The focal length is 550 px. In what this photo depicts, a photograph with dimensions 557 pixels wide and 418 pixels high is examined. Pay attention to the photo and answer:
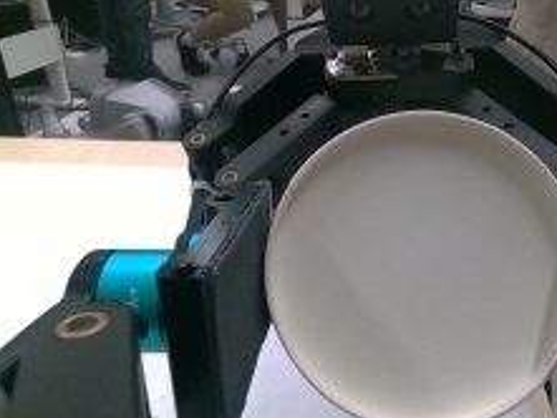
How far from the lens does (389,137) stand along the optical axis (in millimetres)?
93

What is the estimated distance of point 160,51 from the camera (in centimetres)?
362.4

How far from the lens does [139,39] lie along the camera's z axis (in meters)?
2.963

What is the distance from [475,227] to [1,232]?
0.471 metres

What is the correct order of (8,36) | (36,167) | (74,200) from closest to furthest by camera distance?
(74,200) → (36,167) → (8,36)

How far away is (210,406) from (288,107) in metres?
0.132

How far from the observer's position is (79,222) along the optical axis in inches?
19.45

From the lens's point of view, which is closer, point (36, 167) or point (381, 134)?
point (381, 134)

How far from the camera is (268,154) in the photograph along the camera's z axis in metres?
0.169

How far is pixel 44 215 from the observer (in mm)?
510

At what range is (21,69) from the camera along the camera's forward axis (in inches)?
99.16

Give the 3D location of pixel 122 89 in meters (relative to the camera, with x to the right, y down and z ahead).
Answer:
(-0.582, -0.458, 2.229)

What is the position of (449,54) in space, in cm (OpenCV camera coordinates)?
(5.7, -5.1, 17.5)

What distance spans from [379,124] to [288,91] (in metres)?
0.102

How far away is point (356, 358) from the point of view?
0.288 feet

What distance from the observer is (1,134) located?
1396 millimetres

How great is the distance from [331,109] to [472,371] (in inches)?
4.39

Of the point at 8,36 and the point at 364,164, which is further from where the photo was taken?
the point at 8,36

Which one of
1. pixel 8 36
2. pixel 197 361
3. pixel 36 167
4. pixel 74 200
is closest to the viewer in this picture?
pixel 197 361

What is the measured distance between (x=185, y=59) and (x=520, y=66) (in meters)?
3.387

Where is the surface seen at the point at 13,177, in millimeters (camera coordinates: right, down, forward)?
(-255, -31, 588)

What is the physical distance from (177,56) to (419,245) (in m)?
3.624

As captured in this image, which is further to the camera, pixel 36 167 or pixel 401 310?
pixel 36 167
